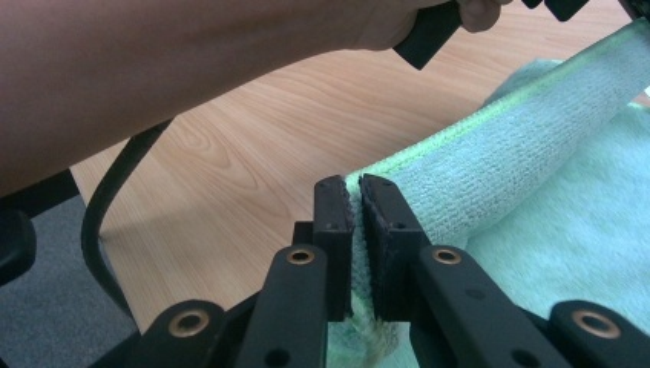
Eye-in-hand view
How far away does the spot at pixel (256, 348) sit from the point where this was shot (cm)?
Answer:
4.8
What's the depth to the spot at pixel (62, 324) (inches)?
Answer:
37.7
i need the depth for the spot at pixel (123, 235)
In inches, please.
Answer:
9.0
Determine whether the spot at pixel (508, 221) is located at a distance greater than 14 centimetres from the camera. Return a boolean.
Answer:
True
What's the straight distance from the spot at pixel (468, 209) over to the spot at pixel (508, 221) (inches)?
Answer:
3.4
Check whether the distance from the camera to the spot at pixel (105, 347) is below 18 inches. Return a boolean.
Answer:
False
